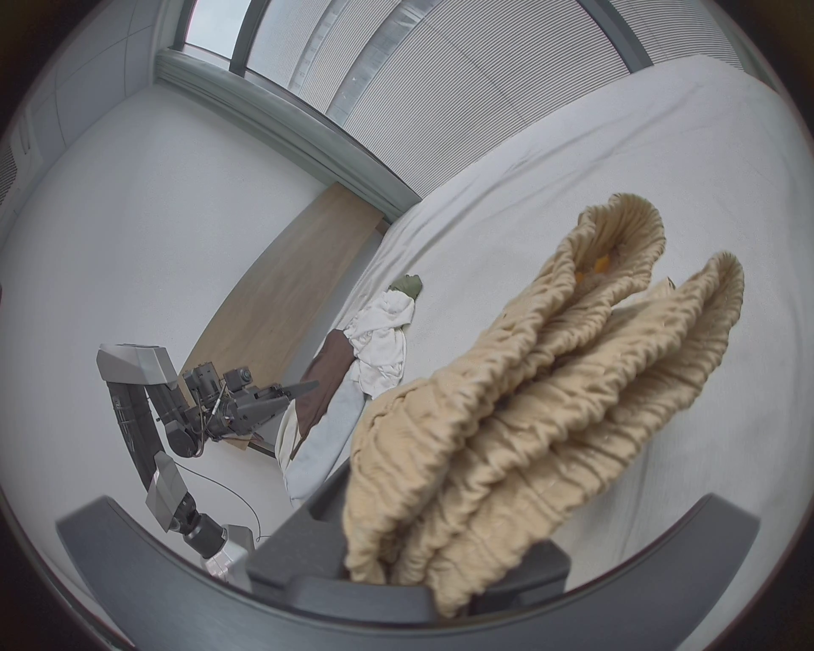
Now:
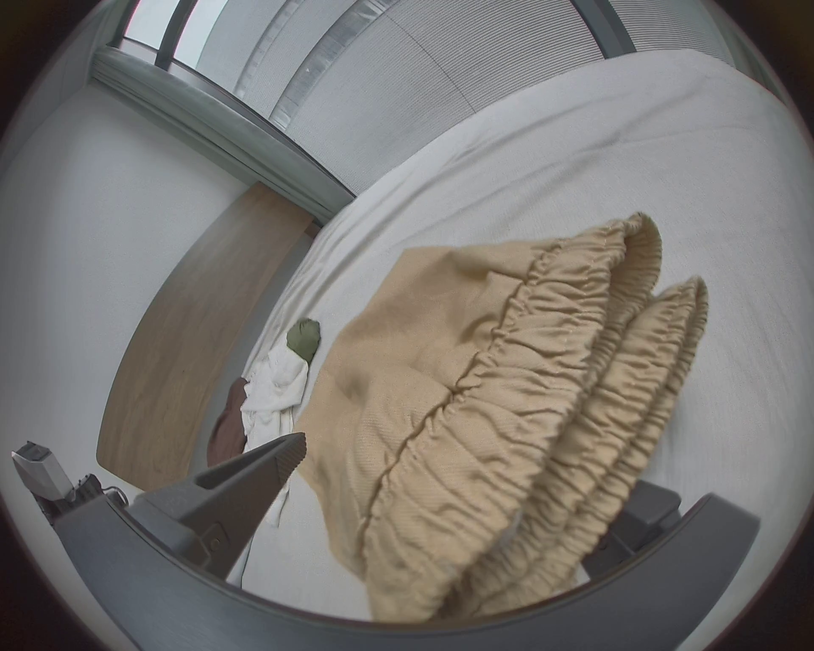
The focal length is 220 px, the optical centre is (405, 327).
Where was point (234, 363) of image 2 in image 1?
[317, 328]
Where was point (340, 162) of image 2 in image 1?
[408, 167]
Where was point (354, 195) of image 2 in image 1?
[420, 196]
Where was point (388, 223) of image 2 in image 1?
[467, 212]
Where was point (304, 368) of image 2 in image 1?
[411, 303]
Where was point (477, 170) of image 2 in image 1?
[530, 176]
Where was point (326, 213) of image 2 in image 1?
[395, 212]
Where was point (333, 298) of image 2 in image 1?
[427, 262]
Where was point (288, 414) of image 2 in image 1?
[400, 330]
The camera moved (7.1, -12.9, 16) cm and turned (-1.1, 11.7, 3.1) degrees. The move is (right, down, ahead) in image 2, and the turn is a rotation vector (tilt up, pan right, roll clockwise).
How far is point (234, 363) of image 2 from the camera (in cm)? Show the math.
In image 1: (317, 328)
Lens distortion: too large to triangulate
Depth by eye ~ 75.1 cm
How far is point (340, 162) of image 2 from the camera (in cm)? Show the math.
In image 1: (408, 167)
Lens distortion: too large to triangulate
Depth by eye ~ 92.1 cm
